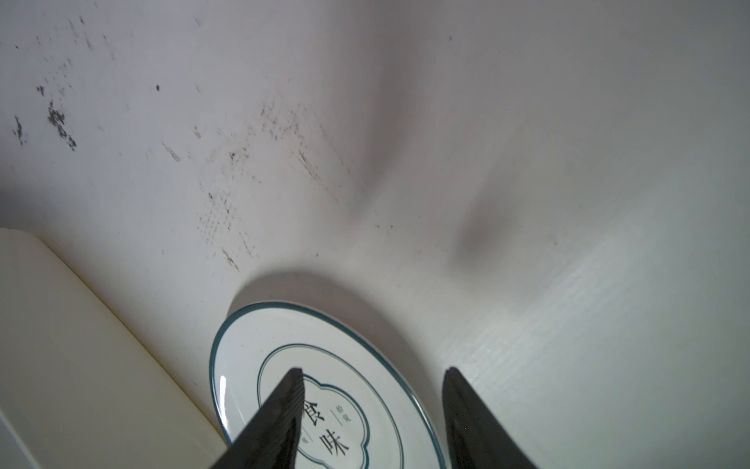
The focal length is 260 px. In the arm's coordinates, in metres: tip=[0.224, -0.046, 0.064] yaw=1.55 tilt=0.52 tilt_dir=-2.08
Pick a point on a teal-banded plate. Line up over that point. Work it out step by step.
Teal-banded plate: pixel (365, 422)
Spot straight below the gripper: (414, 311)
Error right in the image ≈ -0.028 m
Error up in the image ≈ -0.079 m
Image right, in the arm's axes = (cos(yaw), sin(yaw)) = (cos(1.55), sin(1.55)) = (0.021, 1.000)
Image up, in the arm's axes = (-sin(yaw), cos(yaw)) = (-1.000, 0.021)
Move = error right × image right + error up × image up = -0.028 × (0.021, 1.000) + (-0.079) × (-1.000, 0.021) = (0.078, -0.030) m
Goal = tip + move = (0.224, -0.046) + (0.078, -0.030) = (0.302, -0.076) m
Distance to move = √(0.078² + (-0.030)²) = 0.084 m
Lined up already (within 0.02 m)? 0.084 ≥ 0.02, so no
